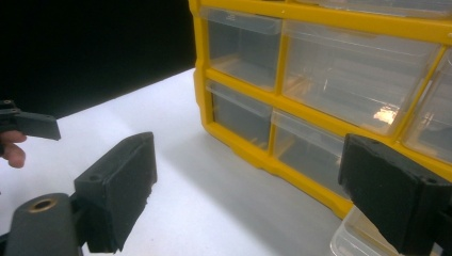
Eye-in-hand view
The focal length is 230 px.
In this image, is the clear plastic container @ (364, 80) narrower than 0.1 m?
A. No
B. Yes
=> B.
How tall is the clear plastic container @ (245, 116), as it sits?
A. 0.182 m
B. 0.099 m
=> B.
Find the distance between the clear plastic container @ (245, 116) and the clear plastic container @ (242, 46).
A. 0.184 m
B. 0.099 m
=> B.
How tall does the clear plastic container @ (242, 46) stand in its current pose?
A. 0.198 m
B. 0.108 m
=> A.
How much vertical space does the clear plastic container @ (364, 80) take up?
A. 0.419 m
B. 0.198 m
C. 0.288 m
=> B.
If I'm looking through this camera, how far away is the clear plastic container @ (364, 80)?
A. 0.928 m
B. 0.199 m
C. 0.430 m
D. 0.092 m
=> B.
